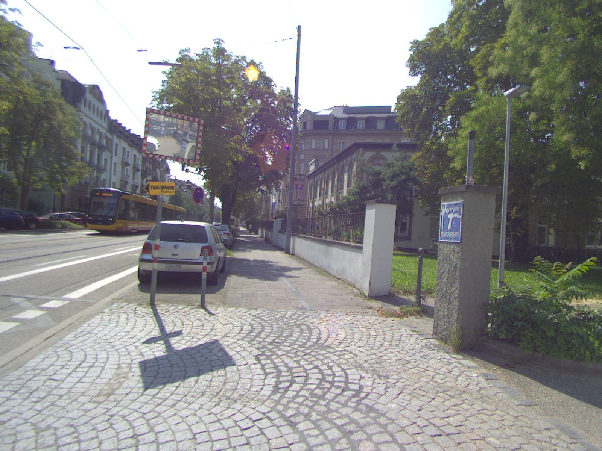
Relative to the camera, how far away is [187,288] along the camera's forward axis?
7.58m

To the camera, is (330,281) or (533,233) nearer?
(330,281)

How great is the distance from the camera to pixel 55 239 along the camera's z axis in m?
17.5

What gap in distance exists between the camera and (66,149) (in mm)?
32069

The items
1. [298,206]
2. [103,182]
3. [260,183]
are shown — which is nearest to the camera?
[260,183]

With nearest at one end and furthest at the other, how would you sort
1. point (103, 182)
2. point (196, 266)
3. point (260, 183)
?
point (196, 266)
point (260, 183)
point (103, 182)

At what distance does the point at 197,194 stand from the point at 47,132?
23175mm

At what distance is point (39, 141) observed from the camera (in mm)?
32256

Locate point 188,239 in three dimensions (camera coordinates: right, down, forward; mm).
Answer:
(-2421, 292, 8069)

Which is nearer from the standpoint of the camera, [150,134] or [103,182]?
[150,134]

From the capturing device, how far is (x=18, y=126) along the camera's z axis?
2871cm

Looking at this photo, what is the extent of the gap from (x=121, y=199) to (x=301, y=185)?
107 feet

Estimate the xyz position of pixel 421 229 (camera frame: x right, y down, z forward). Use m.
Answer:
(8.37, 0.25, 25.42)

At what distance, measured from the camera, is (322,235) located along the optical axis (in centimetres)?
1214

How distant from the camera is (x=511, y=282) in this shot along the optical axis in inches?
368

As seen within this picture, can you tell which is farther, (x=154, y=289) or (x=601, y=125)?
(x=601, y=125)

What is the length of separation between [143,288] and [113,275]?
2.12m

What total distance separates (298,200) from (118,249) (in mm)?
44284

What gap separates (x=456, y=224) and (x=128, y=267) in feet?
29.5

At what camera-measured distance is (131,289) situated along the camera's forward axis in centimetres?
756

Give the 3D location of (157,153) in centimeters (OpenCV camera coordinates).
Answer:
(-233, -112, 612)

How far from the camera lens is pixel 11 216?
88.4ft

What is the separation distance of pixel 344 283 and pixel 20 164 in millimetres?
37130
